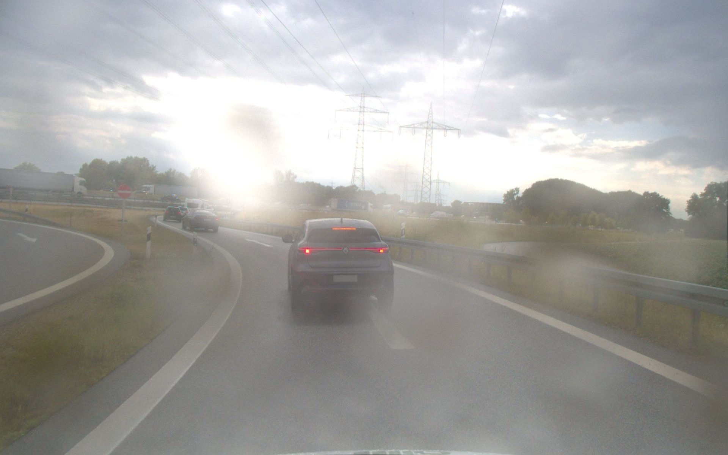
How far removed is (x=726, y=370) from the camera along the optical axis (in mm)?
6320

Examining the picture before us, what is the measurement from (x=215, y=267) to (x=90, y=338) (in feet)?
37.8

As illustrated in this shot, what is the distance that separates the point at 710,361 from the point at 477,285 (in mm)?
7182

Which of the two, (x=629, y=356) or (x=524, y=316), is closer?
(x=629, y=356)

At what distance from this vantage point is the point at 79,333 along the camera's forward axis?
7.72 meters

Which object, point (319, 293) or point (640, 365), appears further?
point (319, 293)

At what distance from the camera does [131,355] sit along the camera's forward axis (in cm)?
711

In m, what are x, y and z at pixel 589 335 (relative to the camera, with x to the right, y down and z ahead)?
(2.92, 1.42, 8.17)

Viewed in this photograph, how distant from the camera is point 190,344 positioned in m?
7.56

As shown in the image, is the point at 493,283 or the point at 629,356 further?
the point at 493,283

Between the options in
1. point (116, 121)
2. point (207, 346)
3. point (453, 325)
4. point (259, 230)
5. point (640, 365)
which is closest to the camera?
point (640, 365)

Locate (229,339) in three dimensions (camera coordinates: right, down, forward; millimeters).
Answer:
(-1843, 1438, 8004)

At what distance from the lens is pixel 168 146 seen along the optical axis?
115ft

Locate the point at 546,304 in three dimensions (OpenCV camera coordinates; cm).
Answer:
(330, 143, 1140)

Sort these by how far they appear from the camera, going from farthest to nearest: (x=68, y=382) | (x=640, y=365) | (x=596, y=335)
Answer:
(x=596, y=335)
(x=640, y=365)
(x=68, y=382)

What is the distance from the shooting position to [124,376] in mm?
6366

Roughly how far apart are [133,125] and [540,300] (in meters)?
28.3

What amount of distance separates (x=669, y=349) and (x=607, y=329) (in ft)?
4.18

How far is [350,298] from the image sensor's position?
9.47 meters

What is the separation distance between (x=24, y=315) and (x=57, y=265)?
9372 millimetres

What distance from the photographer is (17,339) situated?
744cm

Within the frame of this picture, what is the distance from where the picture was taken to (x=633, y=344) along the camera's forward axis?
7.39 meters

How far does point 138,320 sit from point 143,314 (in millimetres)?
346
